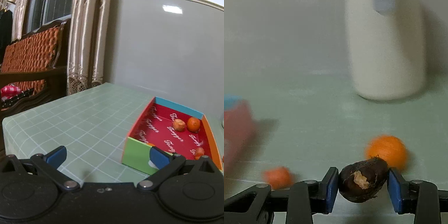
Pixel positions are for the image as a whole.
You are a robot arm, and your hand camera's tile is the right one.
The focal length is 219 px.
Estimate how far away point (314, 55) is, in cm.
47.6
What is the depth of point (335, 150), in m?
0.251
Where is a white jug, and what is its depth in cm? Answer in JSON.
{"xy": [387, 35], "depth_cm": 29.0}
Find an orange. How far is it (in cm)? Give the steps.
Position in the image: (387, 151)
Opposite edges: (369, 142), (407, 158)
Apparent span = sqrt((407 - 369)^2 + (158 - 142)^2) = 41 px
Physical span ≈ 3.8 cm
Distance = focal length * physical span / apparent span = 219 * 3.8 / 41 = 20.3 cm
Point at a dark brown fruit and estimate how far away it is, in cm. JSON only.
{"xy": [363, 185], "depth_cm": 11.7}
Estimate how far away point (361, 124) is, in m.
0.296
